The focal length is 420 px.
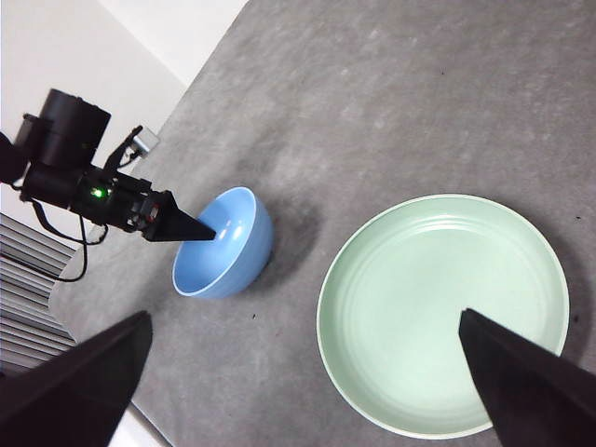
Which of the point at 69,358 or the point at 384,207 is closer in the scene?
the point at 69,358

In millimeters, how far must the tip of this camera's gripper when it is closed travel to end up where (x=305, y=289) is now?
319

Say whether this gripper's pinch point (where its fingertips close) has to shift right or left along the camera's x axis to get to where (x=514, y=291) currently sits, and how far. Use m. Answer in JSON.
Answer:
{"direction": "right", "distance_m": 0.160}

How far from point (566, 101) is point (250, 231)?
0.320 meters

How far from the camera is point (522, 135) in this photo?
1.283 feet

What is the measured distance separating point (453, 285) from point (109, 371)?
0.307 meters

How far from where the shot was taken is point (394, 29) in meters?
0.584

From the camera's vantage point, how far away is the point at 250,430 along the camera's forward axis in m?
0.393

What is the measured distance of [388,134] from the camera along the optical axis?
48.7cm

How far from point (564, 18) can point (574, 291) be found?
0.297 meters

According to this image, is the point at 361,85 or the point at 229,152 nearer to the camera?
the point at 361,85

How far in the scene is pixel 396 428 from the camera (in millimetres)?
300

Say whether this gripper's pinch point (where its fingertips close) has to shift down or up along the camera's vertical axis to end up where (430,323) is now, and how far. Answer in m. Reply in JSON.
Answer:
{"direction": "down", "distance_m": 0.054}

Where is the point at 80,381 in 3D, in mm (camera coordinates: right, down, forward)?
(-48, 34, 90)

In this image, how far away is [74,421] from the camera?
0.291ft

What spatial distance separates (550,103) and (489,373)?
14.57 inches

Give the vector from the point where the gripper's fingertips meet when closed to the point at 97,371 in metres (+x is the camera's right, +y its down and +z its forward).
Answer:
(-0.048, 0.004, -0.028)

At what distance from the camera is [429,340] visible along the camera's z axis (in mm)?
339

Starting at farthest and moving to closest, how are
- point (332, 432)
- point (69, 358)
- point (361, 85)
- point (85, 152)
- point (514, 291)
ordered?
point (361, 85) > point (85, 152) > point (332, 432) > point (514, 291) > point (69, 358)

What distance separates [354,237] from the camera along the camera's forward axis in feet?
1.302

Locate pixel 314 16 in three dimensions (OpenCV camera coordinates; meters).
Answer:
(0.015, -0.358, 0.731)

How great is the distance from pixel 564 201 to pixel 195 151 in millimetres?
565

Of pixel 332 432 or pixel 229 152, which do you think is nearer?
pixel 332 432

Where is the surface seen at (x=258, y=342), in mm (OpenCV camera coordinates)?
(-49, 126, 439)

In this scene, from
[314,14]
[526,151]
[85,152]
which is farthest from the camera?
[314,14]

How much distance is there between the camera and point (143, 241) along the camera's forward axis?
0.668m

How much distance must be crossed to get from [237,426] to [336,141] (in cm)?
34.1
